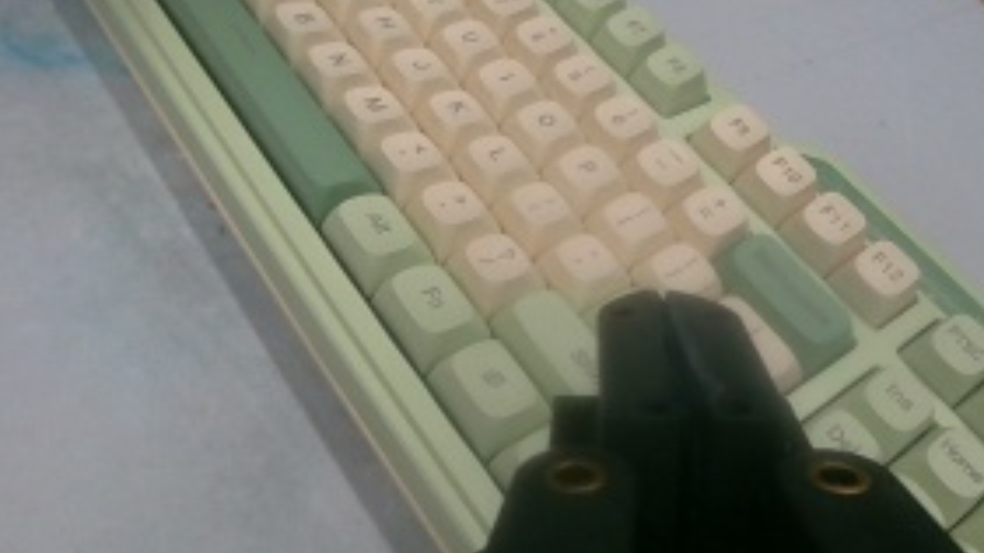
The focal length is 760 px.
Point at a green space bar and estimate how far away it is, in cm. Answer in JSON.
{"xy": [316, 162], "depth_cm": 17.9}
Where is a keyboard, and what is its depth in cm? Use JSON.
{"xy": [481, 159], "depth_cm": 19.1}
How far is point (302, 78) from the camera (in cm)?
20.0
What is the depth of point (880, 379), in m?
0.176
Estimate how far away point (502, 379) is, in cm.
15.7
